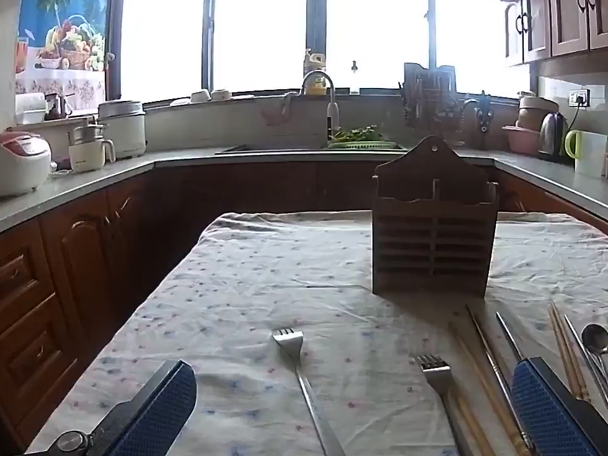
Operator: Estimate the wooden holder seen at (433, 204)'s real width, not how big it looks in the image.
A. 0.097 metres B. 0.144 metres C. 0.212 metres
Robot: B.
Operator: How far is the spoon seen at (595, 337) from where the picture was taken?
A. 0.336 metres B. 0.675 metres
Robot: A.
